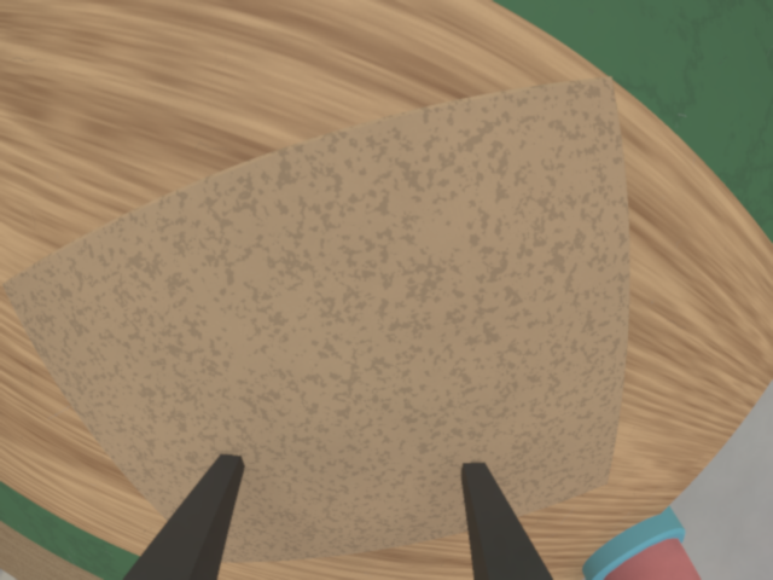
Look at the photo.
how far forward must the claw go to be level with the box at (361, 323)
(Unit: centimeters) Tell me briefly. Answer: 1.3 cm in the pointing direction.
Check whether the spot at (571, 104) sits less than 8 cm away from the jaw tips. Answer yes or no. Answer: No
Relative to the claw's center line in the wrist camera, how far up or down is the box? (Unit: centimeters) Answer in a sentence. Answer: The box is 4.4 cm up.
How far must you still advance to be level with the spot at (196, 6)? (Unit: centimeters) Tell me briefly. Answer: 3.5 cm from the fingertips.
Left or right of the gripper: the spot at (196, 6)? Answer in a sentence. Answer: I'd say left.
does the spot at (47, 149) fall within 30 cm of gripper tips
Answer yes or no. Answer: Yes
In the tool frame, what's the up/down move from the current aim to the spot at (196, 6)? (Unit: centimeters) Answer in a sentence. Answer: You need 13.5 cm up.
